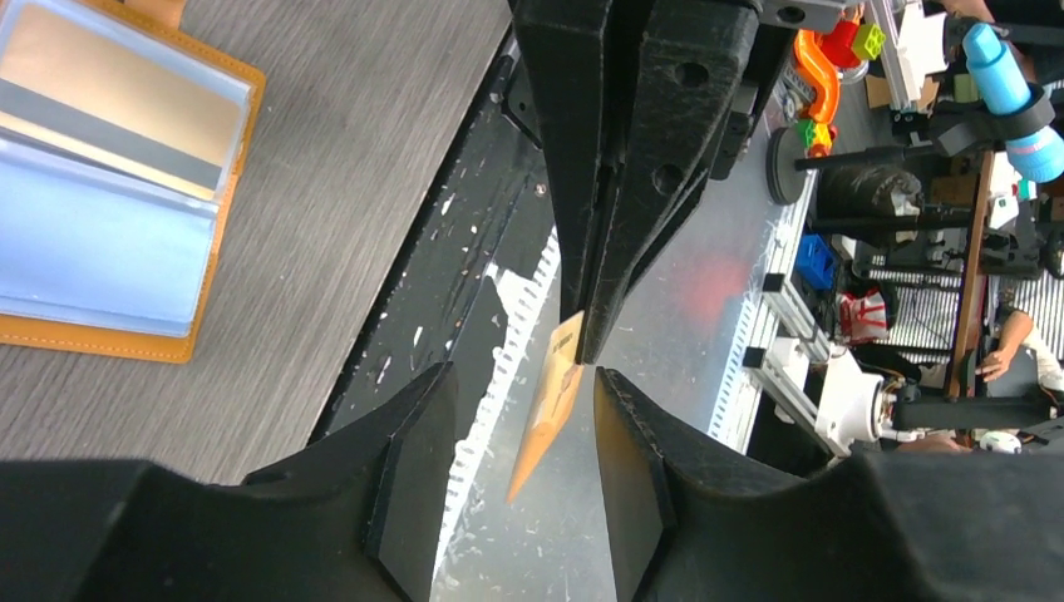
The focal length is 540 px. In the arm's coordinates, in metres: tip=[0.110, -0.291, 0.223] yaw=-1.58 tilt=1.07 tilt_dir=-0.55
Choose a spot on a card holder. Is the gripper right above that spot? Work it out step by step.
Card holder: pixel (123, 312)
Spot straight below the gripper: (263, 329)
Offset right in the image: about -0.065 m
Offset up in the image: about 0.011 m
Image right, in the arm's axes = (cos(yaw), sin(yaw)) = (cos(-1.58), sin(-1.58)) = (-0.009, -1.000)
Image up, in the arm's axes = (-sin(yaw), cos(yaw)) = (1.000, -0.009)
Move = offset right * image right + offset up * image up = -0.065 * (-0.009, -1.000) + 0.011 * (1.000, -0.009) = (0.012, 0.065) m
New position = tip + move = (0.110, -0.291) + (0.012, 0.065) = (0.122, -0.226) m
Distance to move = sqrt(0.012^2 + 0.065^2) = 0.066 m
Lined up (within 0.02 m)? 0.066 >= 0.02, so no
